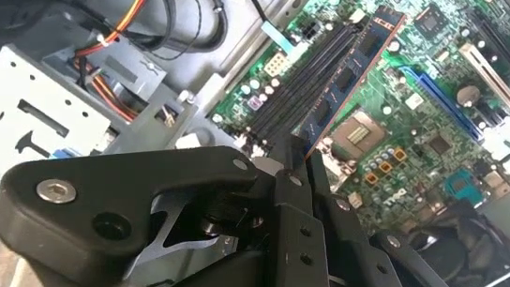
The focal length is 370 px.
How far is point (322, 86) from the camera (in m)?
0.33
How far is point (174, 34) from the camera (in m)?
0.33
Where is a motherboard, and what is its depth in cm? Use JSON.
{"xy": [463, 86], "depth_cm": 32.9}
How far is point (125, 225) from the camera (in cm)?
7.1
